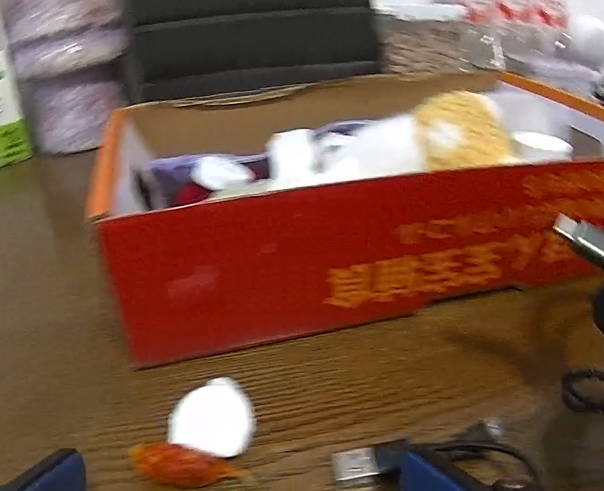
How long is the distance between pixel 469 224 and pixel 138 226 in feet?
0.449

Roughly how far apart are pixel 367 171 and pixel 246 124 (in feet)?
0.525

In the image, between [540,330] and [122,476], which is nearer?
[122,476]

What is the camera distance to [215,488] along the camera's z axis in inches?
6.43

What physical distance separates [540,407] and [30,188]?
46.3 centimetres

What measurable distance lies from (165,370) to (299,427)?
0.220 ft

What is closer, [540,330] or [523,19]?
[540,330]

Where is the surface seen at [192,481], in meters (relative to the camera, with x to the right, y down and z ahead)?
(-0.035, 0.076, 0.159)

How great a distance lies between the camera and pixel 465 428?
18.1 cm

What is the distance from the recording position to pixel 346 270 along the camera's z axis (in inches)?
8.69

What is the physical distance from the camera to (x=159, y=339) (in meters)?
0.214

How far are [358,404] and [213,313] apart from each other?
68mm

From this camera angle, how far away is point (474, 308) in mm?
248

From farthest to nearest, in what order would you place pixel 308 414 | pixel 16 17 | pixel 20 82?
pixel 20 82
pixel 16 17
pixel 308 414

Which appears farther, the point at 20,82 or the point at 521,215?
the point at 20,82

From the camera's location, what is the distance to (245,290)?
213 millimetres

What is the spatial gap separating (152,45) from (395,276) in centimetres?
41.9

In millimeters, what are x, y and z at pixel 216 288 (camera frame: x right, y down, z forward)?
(-33, 17, 209)

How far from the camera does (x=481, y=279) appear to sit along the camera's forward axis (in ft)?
0.802

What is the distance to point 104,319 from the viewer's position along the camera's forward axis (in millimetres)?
259

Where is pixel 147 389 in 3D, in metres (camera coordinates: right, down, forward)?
(-0.064, 0.059, 0.210)

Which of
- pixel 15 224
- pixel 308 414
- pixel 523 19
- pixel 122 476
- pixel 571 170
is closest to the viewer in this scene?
pixel 122 476

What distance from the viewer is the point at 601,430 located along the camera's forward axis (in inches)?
6.83
